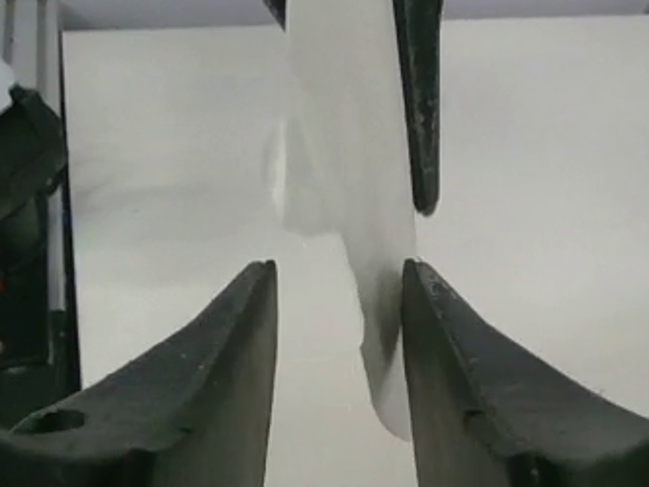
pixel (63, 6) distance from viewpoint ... 0.774m
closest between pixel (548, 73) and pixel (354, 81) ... pixel (354, 81)
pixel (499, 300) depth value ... 0.615m
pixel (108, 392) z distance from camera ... 0.087m
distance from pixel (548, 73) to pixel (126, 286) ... 0.498m
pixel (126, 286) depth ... 0.574m
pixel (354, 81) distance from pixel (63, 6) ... 0.730m
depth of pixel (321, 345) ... 0.567m
